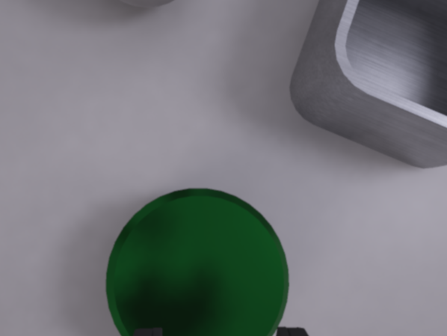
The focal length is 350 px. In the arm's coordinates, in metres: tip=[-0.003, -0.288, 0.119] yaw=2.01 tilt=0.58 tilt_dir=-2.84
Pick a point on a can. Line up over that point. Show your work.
Can: pixel (199, 280)
Where the gripper would land: (192, 291)
Gap right in the picture ~ 0.003 m
Gap up in the picture ~ 0.005 m
Picture right, in the arm's axes = (cos(yaw), sin(yaw)) = (cos(2.01), sin(2.01)) = (-0.425, 0.905)
Picture up, in the arm's axes = (-sin(yaw), cos(yaw)) = (-0.905, -0.425)
Move = gap right * picture right + gap up * picture up = 0.003 * (-0.425, 0.905) + 0.005 * (-0.905, -0.425) = (-0.006, 0.001) m
New position = tip + move = (-0.003, -0.288) + (-0.006, 0.001) = (-0.009, -0.287) m
Length of the move = sqrt((-0.006)**2 + 0.001**2) = 0.006 m
Lined up to begin with (within 0.02 m)? 0.006 < 0.02, so yes
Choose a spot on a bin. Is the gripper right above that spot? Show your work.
Bin: pixel (386, 57)
Where the gripper would land: (192, 291)
Gap right in the picture ~ 0.124 m
Gap up in the picture ~ 0.130 m
Picture right, in the arm's axes = (cos(yaw), sin(yaw)) = (cos(2.01), sin(2.01)) = (-0.425, 0.905)
Picture up, in the arm's axes = (-sin(yaw), cos(yaw)) = (-0.905, -0.425)
Move = gap right * picture right + gap up * picture up = 0.124 * (-0.425, 0.905) + 0.130 * (-0.905, -0.425) = (-0.170, 0.057) m
New position = tip + move = (-0.003, -0.288) + (-0.170, 0.057) = (-0.173, -0.231) m
Length of the move = sqrt((-0.170)**2 + 0.057**2) = 0.179 m
Lined up (within 0.02 m)? 0.179 >= 0.02, so no
